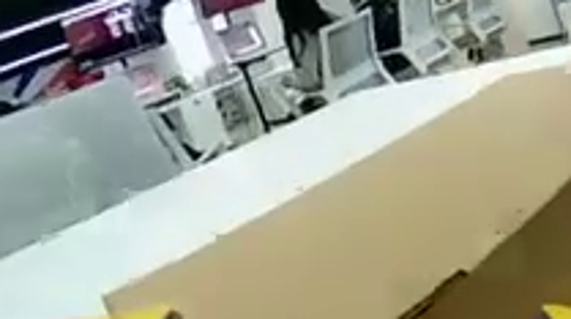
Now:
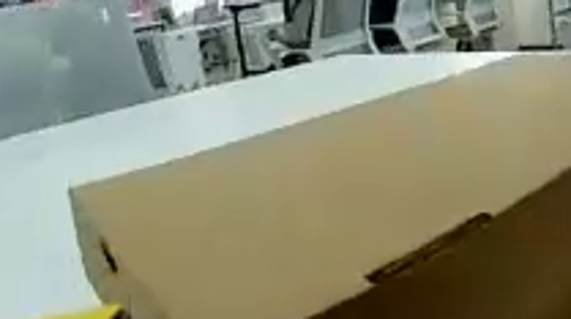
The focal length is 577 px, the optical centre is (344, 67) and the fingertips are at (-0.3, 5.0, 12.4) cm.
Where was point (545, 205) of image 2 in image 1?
[532, 239]
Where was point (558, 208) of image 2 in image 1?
[550, 236]
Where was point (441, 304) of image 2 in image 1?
out of view
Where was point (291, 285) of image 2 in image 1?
out of view
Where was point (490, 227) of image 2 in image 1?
[470, 280]
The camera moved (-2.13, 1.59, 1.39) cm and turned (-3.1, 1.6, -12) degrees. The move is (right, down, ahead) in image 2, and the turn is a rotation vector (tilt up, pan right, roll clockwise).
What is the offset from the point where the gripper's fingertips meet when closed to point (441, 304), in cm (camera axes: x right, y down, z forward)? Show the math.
Same point in image 1: out of view, so can't triangulate
Depth ≈ 13.2 cm
Right of the camera ≈ 2.4 cm
Down from the camera ≈ 5.8 cm
Offset = (right, down, depth) - fingertips = (2.4, 5.8, 13.2) - (-0.3, 5.0, 12.4) = (2.7, 0.8, 0.8) cm
Between the fingers? maybe
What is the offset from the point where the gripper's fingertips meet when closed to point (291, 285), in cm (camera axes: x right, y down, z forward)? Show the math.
Same point in image 1: out of view, so can't triangulate
Depth ≈ 12.4 cm
Right of the camera ≈ -1.2 cm
Down from the camera ≈ 4.9 cm
Offset = (right, down, depth) - fingertips = (-1.2, 4.9, 12.4) - (-0.3, 5.0, 12.4) = (-0.9, -0.1, 0.0) cm
Between the fingers? yes
